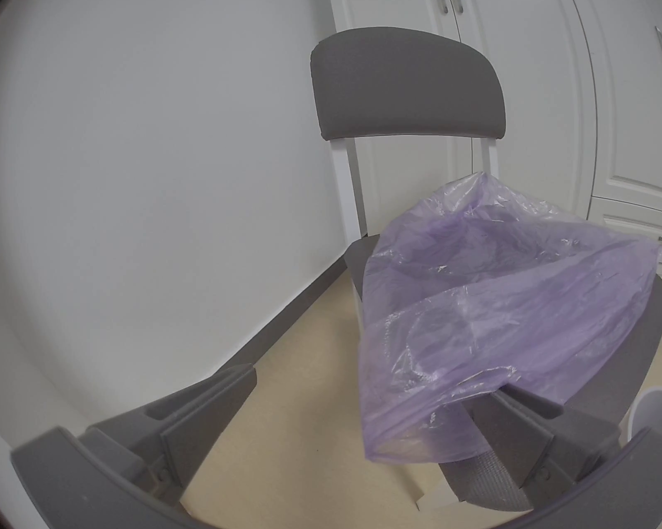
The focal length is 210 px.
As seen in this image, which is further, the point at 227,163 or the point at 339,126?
the point at 227,163

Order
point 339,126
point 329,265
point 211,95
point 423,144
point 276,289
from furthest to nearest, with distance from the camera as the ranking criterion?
point 329,265, point 276,289, point 423,144, point 211,95, point 339,126

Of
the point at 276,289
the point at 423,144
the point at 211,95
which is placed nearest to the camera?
the point at 211,95

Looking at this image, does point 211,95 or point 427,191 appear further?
point 427,191

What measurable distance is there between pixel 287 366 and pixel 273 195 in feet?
1.894

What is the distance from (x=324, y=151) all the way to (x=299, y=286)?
0.597 m

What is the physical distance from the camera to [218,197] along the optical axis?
0.556 meters

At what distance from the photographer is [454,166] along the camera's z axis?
0.568 meters

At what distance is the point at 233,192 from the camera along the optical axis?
0.590m

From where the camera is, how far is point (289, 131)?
28.36 inches

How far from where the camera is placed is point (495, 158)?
35.1cm

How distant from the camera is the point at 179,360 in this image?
491mm

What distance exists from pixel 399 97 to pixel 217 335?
2.383 feet

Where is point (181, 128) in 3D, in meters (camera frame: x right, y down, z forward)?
(-0.386, -0.340, 0.430)

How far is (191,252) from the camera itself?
1.688 ft

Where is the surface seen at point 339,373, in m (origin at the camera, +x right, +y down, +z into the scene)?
(0.021, 0.332, 0.610)

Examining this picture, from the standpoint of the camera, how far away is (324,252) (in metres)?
0.993

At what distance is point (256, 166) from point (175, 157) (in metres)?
0.256

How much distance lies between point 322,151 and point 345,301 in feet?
2.211

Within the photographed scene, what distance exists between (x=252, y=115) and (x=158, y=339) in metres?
0.698

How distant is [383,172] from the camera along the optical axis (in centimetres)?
70.8

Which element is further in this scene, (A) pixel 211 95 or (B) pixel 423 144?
(B) pixel 423 144

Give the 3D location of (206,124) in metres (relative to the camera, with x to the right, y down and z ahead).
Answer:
(-0.347, -0.377, 0.478)
